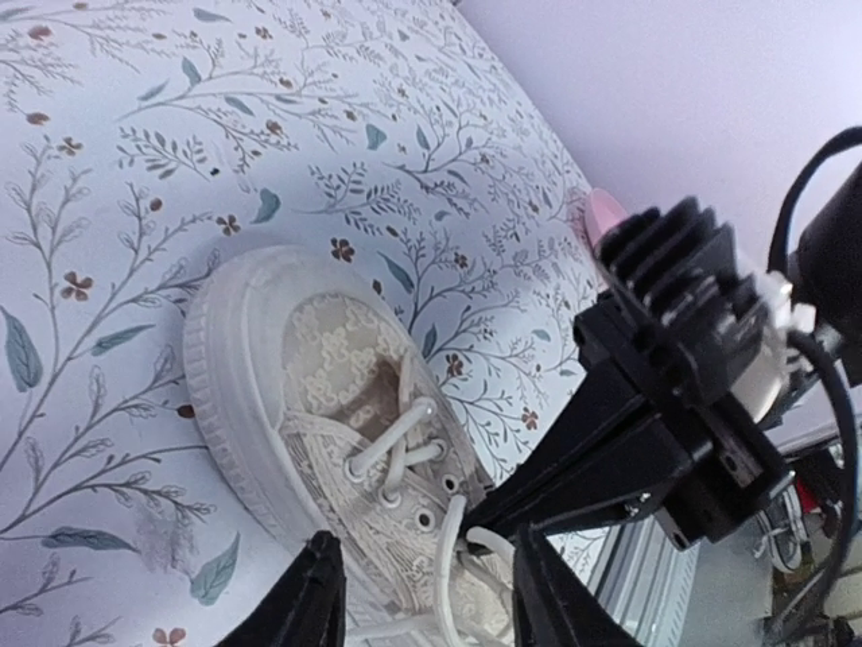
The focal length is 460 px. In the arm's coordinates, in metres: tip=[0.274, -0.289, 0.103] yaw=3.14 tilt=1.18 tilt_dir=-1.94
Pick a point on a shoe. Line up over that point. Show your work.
Shoe: pixel (330, 427)
Going straight down, the gripper lands at: (264, 556)
Offset right in the picture ≈ -0.001 m
Offset up in the picture ≈ 0.042 m
Picture right, in the arm's axes = (cos(yaw), sin(yaw)) = (cos(3.14), sin(3.14)) = (-1.000, 0.002)
Picture up, in the arm's axes = (-sin(yaw), cos(yaw)) = (-0.002, -1.000)
Move = offset right · picture right + offset up · picture up = -0.001 · (-1.000, 0.002) + 0.042 · (-0.002, -1.000) = (0.001, -0.042) m
Target = tip + move = (0.274, -0.289) + (0.001, -0.042) = (0.275, -0.331) m
Distance to move = √(0.001² + (-0.042)²) = 0.042 m
Lined up already (within 0.02 m)? 0.042 ≥ 0.02, so no
